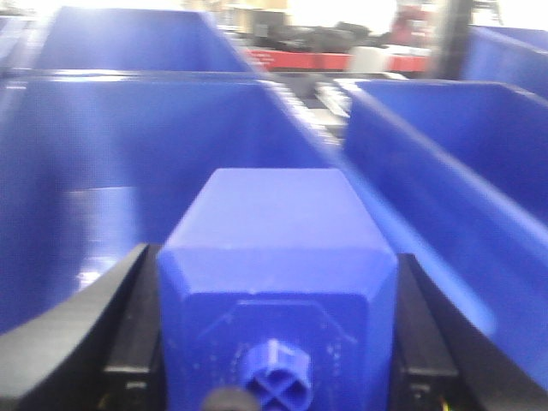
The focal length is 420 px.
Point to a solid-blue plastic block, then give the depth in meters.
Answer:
[278, 258], 0.078 meters

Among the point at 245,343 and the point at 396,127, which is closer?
the point at 245,343

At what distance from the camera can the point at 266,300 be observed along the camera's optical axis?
0.233 feet

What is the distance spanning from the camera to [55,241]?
0.536m

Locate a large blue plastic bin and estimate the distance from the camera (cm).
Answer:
[129, 163], 62.1 cm

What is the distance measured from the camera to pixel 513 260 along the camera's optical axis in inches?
14.64

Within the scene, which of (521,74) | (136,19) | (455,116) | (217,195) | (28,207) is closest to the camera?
(217,195)

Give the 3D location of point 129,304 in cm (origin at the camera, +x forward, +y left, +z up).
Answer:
(9.5, 3.0, -2.6)

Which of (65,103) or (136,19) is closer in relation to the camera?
(65,103)

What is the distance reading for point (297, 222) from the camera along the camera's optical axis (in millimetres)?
92

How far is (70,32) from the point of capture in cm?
91.9

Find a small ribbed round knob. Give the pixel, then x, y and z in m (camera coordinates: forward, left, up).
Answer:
(276, 388), at (0.072, -0.002, -0.034)

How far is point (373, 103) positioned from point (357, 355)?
56.7 centimetres

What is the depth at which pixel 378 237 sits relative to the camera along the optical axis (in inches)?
3.31

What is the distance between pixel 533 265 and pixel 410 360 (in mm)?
342

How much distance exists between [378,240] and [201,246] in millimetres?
34

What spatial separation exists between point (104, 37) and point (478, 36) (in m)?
0.933

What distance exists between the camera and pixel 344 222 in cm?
9.1

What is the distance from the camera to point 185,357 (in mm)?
76

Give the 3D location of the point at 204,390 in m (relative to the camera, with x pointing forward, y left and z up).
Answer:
(0.078, 0.011, -0.037)
